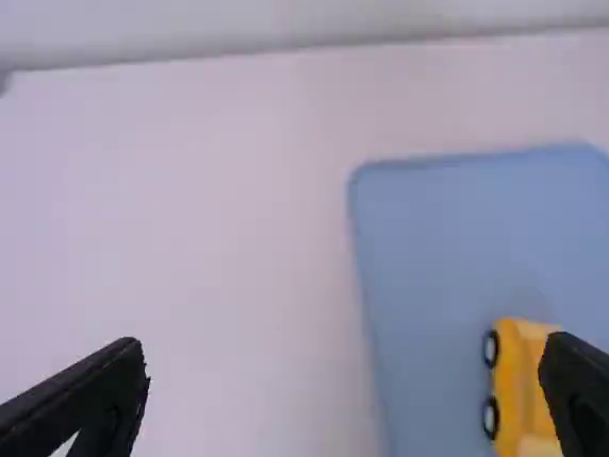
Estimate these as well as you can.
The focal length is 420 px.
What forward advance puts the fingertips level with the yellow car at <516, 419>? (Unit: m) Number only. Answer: 0.115
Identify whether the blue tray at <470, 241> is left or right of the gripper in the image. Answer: right
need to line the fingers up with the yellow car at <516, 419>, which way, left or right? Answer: right
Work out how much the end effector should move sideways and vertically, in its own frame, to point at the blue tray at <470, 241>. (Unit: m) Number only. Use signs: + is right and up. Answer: [0.113, -0.119]
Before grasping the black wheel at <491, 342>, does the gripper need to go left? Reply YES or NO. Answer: NO
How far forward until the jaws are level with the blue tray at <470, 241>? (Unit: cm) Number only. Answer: 25.3
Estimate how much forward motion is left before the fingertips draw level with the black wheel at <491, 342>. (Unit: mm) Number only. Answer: 174
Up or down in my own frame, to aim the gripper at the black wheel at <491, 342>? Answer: down
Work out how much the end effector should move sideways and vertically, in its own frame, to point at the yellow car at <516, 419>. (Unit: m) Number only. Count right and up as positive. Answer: [0.115, -0.174]
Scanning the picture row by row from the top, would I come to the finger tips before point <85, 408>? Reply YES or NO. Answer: YES
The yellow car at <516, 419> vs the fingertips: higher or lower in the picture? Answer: lower
